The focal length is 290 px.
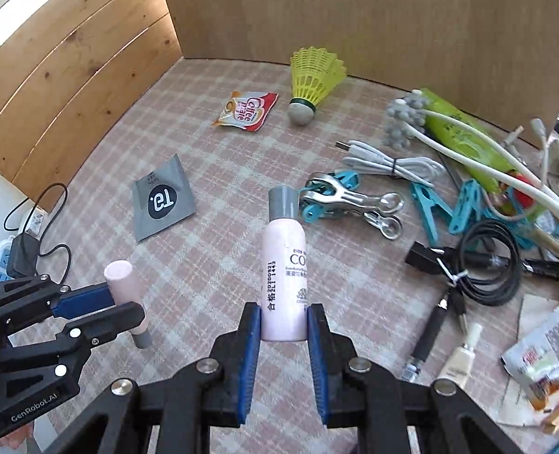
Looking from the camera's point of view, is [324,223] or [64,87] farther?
[64,87]

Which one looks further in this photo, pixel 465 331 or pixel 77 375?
pixel 465 331

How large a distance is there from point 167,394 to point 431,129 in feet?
0.861

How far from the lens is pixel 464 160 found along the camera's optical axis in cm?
15.9

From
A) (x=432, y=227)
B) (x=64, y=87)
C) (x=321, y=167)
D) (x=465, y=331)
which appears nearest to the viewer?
(x=465, y=331)

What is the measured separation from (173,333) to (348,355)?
179 mm

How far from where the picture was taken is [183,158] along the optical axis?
11.90 inches

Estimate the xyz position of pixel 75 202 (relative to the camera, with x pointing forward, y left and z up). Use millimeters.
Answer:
(340, 299, 39)

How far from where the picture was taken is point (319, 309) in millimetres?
112

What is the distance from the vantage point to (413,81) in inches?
9.67

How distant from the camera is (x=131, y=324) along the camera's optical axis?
154 millimetres

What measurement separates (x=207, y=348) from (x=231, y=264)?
71 mm

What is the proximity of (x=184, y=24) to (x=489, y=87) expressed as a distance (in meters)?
0.437

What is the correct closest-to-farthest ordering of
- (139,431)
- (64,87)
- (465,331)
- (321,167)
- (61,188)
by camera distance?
(139,431), (465,331), (321,167), (64,87), (61,188)

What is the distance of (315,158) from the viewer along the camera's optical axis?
0.252 meters

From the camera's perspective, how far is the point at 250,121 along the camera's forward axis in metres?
0.295

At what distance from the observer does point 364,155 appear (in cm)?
20.7

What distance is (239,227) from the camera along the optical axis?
241 millimetres

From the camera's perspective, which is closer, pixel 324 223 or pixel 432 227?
pixel 432 227

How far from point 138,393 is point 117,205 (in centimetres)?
29.4

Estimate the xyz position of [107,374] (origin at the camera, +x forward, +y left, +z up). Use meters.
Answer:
(0.212, 0.167, -0.141)

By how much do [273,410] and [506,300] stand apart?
0.592 ft

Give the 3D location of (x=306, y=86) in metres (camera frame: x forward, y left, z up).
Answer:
(0.255, -0.026, 0.138)
